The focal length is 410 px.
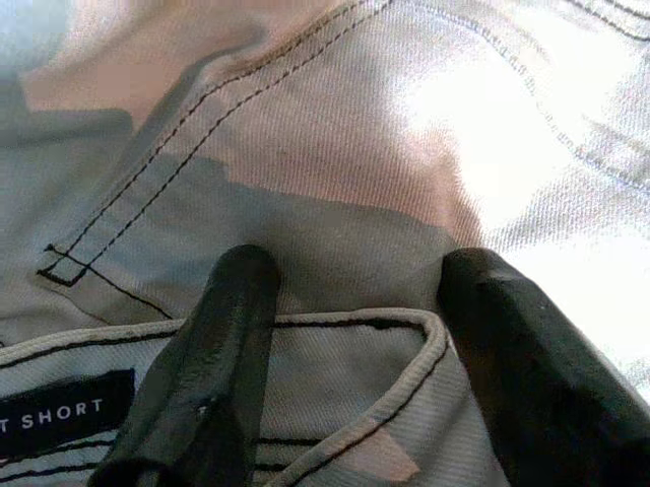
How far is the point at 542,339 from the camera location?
2.52 inches

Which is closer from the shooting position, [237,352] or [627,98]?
[237,352]

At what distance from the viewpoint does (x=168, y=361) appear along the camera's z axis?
65mm

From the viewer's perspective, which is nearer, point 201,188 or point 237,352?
point 237,352

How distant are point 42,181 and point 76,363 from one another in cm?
4.8

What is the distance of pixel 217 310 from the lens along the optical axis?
71 mm

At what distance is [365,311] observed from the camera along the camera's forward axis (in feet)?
0.299

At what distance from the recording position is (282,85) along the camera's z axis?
0.093 metres

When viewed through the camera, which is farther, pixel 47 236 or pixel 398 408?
pixel 47 236

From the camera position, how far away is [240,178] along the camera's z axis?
9.5 cm

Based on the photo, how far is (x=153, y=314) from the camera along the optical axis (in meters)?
0.100

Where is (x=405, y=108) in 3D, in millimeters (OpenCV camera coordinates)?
(18, -29, 90)

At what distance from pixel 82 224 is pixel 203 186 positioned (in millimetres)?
34

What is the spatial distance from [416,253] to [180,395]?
0.059 meters

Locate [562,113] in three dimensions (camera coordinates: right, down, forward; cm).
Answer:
(5.8, -3.0, 9.9)

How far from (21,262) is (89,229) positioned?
0.020 metres

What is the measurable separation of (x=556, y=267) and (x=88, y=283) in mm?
115

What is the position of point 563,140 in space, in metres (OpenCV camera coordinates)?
(0.059, -0.024, 0.100)

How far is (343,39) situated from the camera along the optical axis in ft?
0.296

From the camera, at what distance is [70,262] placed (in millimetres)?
103

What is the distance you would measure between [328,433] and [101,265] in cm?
6.9
